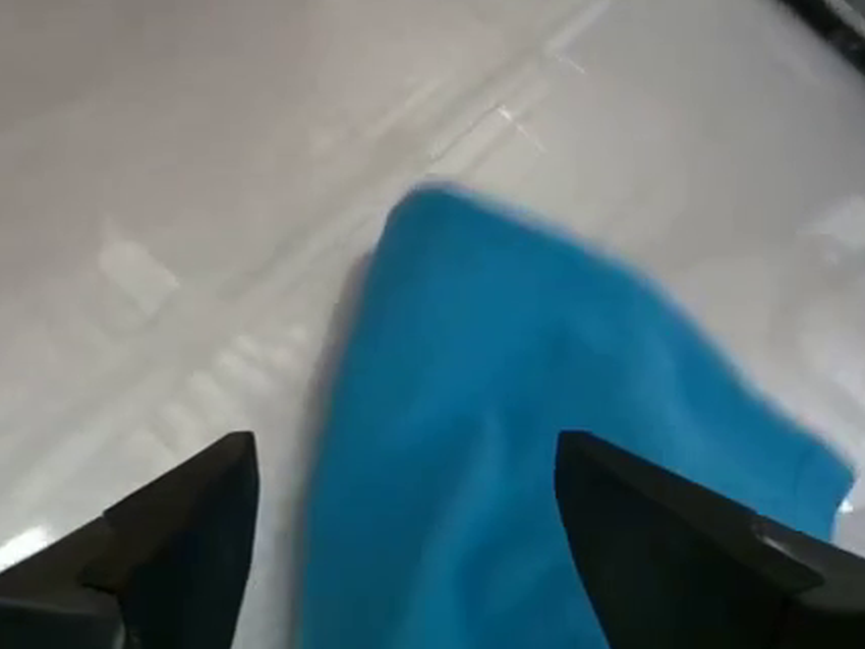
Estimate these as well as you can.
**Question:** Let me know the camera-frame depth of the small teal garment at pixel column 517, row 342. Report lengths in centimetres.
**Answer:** 21.8 centimeters

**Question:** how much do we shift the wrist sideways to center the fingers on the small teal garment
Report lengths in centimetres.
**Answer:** right by 4.6 centimeters

